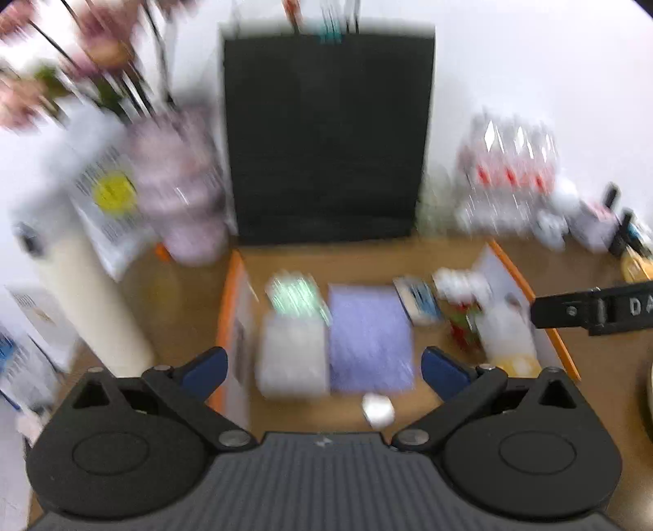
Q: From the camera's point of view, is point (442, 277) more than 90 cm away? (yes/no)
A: No.
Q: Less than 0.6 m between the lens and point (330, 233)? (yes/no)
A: Yes.
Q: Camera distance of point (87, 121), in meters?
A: I'd estimate 0.343 m.
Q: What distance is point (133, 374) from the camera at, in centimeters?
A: The depth is 28.3 cm.
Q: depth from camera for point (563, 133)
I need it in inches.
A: 16.0 in.
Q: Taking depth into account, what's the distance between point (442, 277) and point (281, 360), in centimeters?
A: Somewhere around 23.9 cm.
